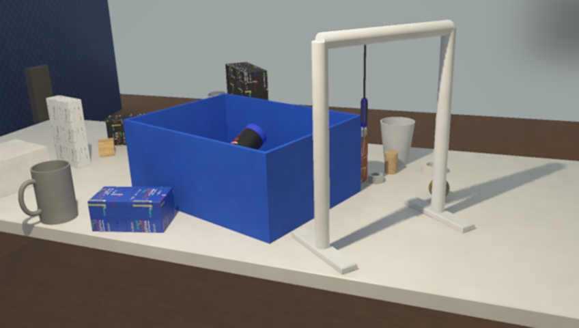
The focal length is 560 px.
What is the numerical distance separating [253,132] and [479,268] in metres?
0.558

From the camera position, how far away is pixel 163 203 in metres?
1.055

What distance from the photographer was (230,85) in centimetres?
153.6

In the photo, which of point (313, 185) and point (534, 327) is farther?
point (313, 185)

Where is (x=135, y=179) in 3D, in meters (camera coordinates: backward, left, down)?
(-1.221, 0.333, 0.033)

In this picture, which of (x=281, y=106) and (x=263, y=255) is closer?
(x=263, y=255)

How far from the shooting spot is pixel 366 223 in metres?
1.073

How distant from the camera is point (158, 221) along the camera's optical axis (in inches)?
41.39

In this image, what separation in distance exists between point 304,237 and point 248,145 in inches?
11.79

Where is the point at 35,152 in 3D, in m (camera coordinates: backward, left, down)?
(-1.300, 0.586, -0.028)

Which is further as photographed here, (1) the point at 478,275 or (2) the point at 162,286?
(2) the point at 162,286

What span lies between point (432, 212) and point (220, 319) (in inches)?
60.69

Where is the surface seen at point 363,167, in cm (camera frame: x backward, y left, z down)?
(-124.9, -16.4, 0.8)

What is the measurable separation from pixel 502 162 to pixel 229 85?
732 millimetres

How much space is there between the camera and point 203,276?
8.978 ft

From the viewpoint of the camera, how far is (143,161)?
46.62 inches

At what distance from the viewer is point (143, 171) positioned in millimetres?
1195

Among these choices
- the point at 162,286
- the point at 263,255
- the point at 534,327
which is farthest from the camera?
the point at 162,286

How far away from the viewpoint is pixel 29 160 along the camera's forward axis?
1.291m

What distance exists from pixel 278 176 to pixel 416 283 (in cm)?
29.4

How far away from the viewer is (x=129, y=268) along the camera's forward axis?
2827 millimetres

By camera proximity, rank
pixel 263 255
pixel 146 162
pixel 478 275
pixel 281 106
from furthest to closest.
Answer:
1. pixel 281 106
2. pixel 146 162
3. pixel 263 255
4. pixel 478 275

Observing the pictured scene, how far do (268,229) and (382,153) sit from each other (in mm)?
560
